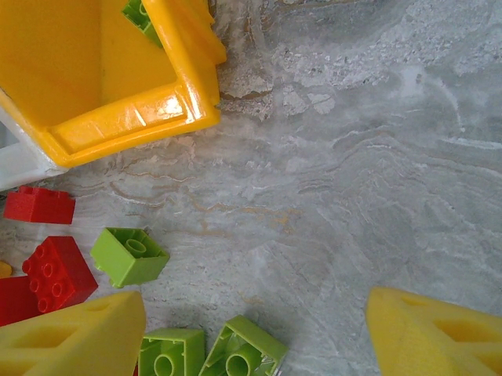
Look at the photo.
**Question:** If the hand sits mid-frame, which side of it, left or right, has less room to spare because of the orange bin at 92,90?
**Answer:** Left

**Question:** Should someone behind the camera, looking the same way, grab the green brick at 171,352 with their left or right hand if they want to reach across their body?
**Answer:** Right

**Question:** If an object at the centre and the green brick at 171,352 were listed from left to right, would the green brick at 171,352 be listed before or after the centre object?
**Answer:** Before

